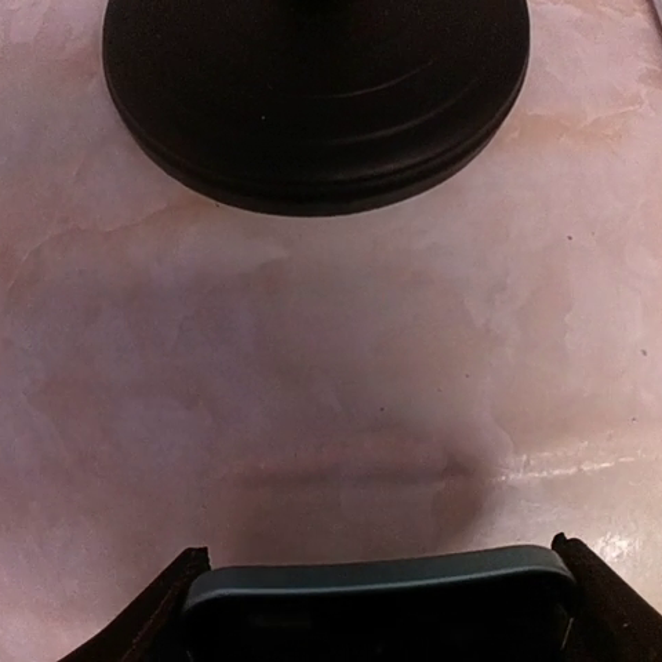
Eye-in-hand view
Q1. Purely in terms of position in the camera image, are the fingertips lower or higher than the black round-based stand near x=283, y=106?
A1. Lower

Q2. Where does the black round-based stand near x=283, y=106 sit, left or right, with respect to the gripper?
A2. Left

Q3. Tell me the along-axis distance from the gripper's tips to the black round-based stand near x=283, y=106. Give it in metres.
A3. 0.045 metres

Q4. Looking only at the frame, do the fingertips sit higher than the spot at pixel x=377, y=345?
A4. No

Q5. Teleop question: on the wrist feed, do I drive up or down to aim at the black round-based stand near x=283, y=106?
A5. Up

